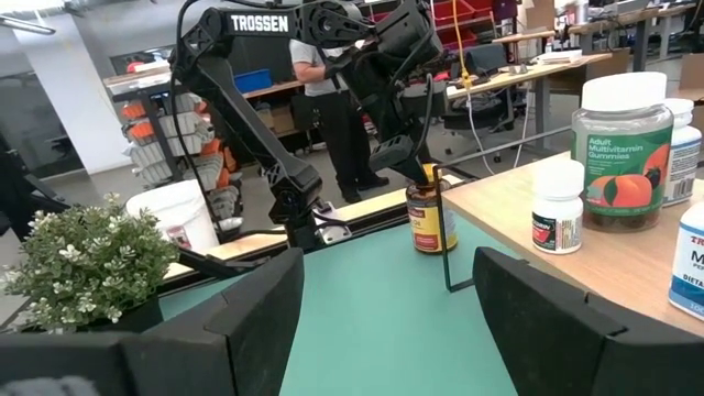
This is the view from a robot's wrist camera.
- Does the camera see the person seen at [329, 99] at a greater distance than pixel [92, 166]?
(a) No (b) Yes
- a
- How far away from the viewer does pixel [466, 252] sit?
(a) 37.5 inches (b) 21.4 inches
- b
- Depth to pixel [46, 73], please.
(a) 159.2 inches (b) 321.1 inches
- a
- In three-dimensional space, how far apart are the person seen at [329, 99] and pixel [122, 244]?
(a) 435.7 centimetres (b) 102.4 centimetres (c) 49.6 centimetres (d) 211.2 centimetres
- d
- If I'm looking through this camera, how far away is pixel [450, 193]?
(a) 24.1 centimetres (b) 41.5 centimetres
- b
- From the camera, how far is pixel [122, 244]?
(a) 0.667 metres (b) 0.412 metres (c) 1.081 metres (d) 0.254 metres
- b
